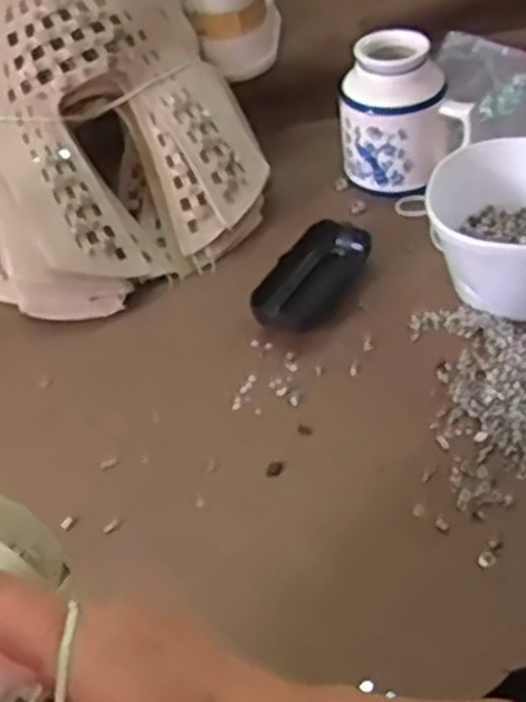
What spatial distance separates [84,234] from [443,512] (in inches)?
12.75

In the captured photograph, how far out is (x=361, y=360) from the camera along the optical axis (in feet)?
1.925

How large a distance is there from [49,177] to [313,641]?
0.375m

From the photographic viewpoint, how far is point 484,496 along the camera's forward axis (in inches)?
19.69

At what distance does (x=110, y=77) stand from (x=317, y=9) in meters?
0.264

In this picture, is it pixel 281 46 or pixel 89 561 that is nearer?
pixel 89 561

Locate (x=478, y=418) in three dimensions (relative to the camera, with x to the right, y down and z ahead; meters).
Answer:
(0.136, 0.042, 0.540)

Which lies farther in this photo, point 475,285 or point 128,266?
point 128,266

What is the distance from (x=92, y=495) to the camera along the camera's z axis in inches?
21.47

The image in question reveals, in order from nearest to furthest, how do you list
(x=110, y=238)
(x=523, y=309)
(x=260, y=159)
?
(x=523, y=309)
(x=110, y=238)
(x=260, y=159)

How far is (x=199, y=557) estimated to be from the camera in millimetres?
505

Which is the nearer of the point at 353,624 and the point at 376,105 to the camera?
the point at 353,624

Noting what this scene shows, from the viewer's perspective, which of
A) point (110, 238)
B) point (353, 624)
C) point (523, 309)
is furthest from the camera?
point (110, 238)

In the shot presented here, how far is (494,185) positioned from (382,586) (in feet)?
1.024

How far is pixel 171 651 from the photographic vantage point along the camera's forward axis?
27.8cm

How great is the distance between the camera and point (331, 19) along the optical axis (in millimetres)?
810

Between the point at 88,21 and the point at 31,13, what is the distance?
40mm

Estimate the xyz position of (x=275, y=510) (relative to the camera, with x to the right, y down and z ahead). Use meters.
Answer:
(0.008, 0.095, 0.520)

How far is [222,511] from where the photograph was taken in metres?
0.522

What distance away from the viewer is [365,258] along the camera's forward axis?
0.657 meters

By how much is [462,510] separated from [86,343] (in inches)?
11.56

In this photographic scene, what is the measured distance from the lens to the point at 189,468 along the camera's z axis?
0.545 metres

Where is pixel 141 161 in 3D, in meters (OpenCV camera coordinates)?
(-0.097, -0.151, 0.698)
